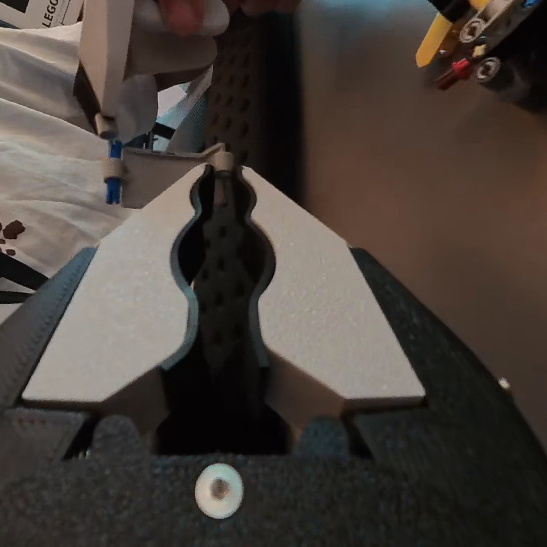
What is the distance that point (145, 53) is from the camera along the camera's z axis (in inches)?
6.40

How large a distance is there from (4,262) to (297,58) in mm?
251

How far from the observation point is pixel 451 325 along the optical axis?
143mm

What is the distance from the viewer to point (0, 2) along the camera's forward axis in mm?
469

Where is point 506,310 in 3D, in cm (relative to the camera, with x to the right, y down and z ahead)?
(6.7, 0.9, 13.0)

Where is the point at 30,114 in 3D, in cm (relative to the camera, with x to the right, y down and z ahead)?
(-22.7, -14.8, 33.7)

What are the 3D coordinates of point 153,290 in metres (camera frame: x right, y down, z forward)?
(-0.025, 0.003, 0.083)

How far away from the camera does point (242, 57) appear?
280 millimetres

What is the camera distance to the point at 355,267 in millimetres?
93

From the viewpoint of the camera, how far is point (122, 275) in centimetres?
8.5

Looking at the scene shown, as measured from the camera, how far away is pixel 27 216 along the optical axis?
1.008 ft

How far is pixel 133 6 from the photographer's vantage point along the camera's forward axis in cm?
13.5

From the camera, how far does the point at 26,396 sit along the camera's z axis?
6.4 centimetres
